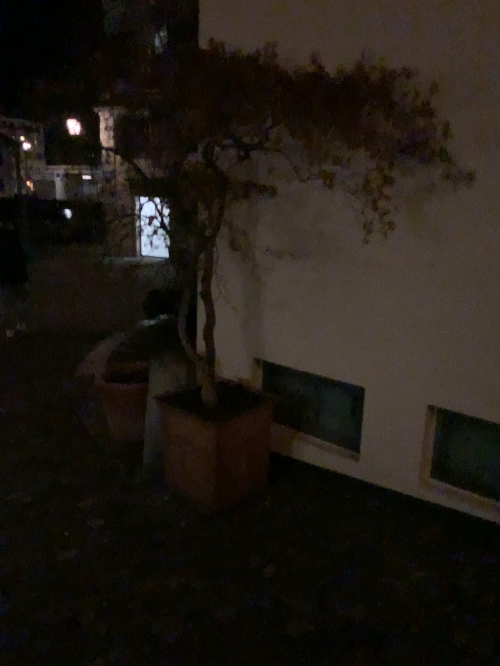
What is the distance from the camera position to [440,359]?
2574 millimetres

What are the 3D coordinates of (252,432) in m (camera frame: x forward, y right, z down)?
(2.89, 0.02, 0.56)

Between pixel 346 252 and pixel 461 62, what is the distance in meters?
0.98

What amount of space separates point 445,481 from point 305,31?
7.69 ft

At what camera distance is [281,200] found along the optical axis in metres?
3.02

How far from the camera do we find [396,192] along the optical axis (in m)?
2.58

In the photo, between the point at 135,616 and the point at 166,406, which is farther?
the point at 166,406

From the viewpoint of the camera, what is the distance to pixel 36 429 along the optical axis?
4.14 metres

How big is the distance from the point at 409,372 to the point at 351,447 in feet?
1.99

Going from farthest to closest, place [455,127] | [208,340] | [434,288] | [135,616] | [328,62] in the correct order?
[208,340]
[328,62]
[434,288]
[455,127]
[135,616]

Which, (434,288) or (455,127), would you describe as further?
(434,288)

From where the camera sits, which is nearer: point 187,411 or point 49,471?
point 187,411

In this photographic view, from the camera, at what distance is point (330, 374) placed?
299 cm

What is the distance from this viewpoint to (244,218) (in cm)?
313

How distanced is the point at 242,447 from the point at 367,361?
79 centimetres

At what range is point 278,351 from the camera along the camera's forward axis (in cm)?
322

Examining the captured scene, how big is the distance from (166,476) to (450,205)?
2053 mm

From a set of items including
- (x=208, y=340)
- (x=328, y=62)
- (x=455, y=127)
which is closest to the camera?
(x=455, y=127)

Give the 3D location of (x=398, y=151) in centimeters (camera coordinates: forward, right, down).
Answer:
(249, 68, -80)

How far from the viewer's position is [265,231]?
311cm

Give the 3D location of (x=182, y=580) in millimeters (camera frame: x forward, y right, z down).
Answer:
(2307, -281, 1072)

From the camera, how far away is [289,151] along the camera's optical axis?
6.35ft

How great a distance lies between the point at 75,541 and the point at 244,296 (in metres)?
1.57
